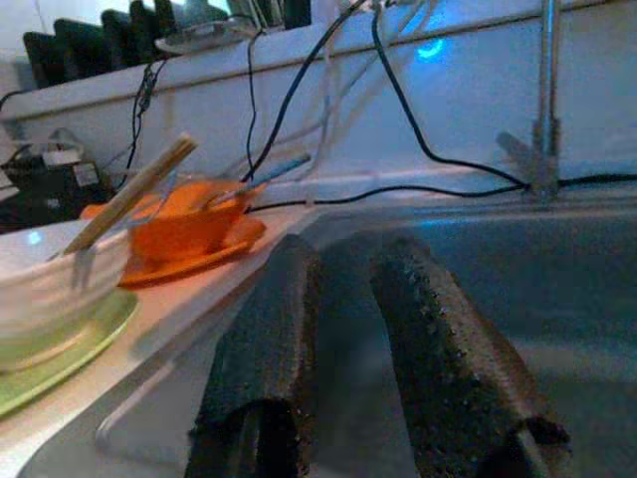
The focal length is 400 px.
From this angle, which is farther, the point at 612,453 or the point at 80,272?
the point at 612,453

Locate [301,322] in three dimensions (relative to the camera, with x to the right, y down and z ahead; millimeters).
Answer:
(-3, 15, 68)

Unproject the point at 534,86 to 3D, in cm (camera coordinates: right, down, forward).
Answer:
(24.7, -16.7, 45.0)

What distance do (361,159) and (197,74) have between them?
26.7 cm

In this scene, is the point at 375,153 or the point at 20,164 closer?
the point at 375,153

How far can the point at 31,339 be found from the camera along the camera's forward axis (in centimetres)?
22.8

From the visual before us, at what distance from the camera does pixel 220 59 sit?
55.1cm

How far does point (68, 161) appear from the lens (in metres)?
0.65

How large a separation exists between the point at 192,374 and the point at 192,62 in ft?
1.60

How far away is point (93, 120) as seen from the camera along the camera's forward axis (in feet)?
2.25

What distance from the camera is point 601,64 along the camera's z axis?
0.43 meters

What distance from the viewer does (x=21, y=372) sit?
234 mm

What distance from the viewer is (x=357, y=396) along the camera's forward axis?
0.42 m

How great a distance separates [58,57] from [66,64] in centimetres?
4.3

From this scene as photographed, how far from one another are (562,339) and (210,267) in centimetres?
38.8

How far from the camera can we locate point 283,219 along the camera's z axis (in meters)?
0.52

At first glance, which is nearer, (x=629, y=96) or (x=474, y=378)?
(x=474, y=378)
